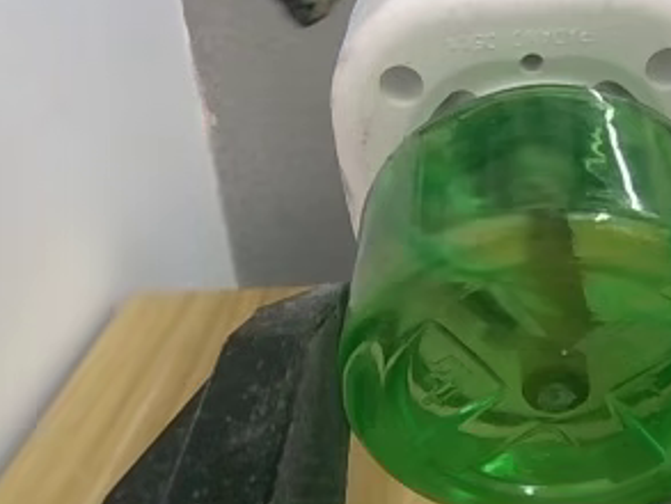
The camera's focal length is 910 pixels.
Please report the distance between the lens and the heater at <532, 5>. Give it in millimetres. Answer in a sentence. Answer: The heater at <532, 5> is at a depth of 100 millimetres.
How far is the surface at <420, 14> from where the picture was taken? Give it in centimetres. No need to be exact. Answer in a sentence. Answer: From where the picture was taken, the surface at <420, 14> is about 10 centimetres away.
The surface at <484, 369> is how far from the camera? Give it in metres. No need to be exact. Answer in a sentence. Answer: The surface at <484, 369> sits 0.09 metres from the camera.
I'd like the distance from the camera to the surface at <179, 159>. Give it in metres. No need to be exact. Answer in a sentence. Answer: The range from the camera to the surface at <179, 159> is 0.78 metres.
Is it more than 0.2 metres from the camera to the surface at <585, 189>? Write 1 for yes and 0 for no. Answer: 0
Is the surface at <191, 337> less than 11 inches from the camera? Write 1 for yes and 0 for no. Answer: 0
